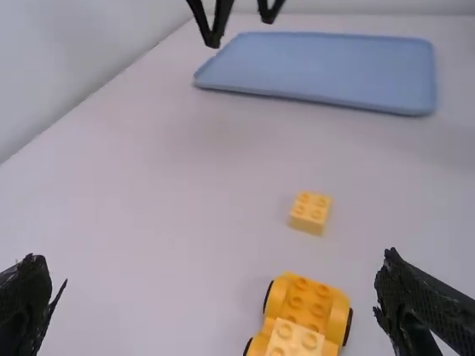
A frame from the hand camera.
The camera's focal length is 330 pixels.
Where does the lighter yellow block @ (309, 215) sit, left or right, with respect to the gripper?
right
the move, not forward, that aims the claw at the studded yellow car @ (307, 312)? Report lengths in millimeters. Number only. Count right and down as positive.
(71, 136)
Along the gripper's pointing direction, how far is the fingertip plane from the studded yellow car @ (307, 312)? Report lengths in millimeters. Number only.
95
How far does the TCP still need to travel forward to reach the level of the lighter yellow block @ (309, 215)? Report lengths in millimeters. Number only.
188
